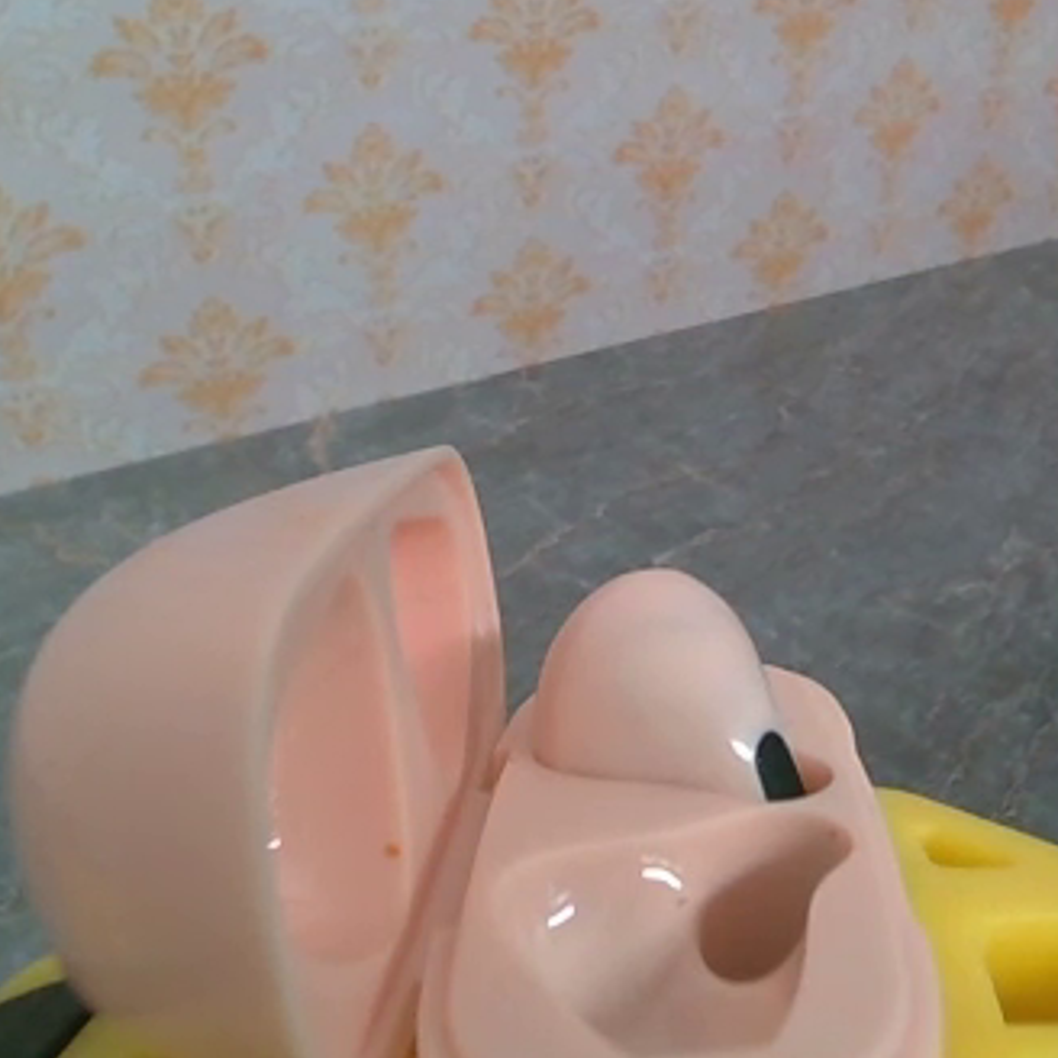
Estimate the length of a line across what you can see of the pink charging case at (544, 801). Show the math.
Actual size ≈ 4.7 cm
Endpoints: (14, 801), (872, 801)
Size in pixels = 872 − 14 = 858 px
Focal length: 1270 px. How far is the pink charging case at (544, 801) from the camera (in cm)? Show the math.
Depth = focal length × actual size / size in pixels = 1270 × 4.7 / 858 = 7.0 cm
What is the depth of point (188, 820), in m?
0.06
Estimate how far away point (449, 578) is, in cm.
8.5
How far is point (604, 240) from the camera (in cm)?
59.3
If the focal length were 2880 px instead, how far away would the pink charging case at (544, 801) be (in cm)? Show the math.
Depth = focal length × actual size / size in pixels = 2880 × 4.7 / 858 = 15.8 cm
